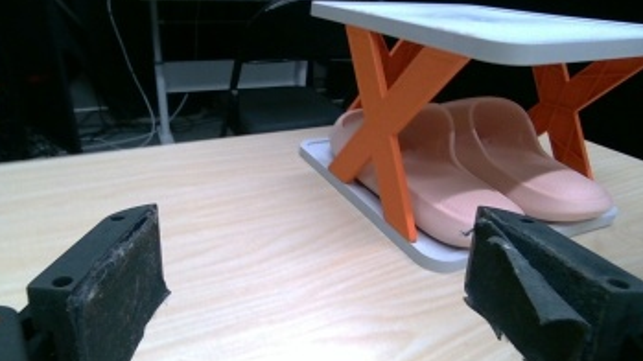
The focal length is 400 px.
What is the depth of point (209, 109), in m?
2.366
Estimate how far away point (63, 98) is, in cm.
152.2
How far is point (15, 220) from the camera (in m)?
0.352
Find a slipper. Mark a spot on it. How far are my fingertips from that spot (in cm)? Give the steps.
Where the fingertips would meet: at (315, 234), depth ≈ 11.4 cm
Slipper: at (500, 151), depth ≈ 41.4 cm
Ahead = object depth - fingertip depth = 41.4 - 11.4 = 30.0 cm
Right of the fingertips ≈ 21.8 cm
Down from the fingertips ≈ -6.6 cm
Straight-line distance = √(ahead² + right² + down²) = √(30.0² + 21.8² + (-6.6)²) = 37.7 cm
